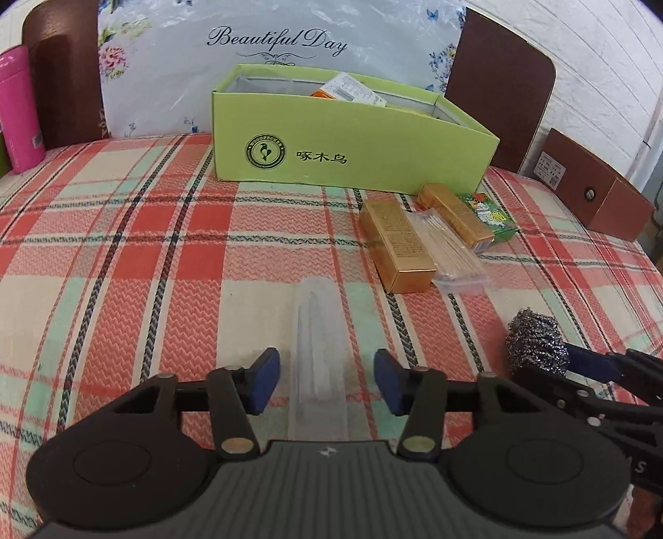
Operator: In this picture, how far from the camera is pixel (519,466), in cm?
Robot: 4.7 cm.
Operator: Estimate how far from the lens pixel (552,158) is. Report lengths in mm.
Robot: 434 mm.
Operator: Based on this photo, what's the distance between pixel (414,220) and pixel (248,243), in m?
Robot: 0.144 m.
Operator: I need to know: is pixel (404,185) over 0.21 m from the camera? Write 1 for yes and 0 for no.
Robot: 1
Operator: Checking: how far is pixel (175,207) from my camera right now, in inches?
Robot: 9.3 in.
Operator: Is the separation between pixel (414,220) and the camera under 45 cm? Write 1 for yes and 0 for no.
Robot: 1
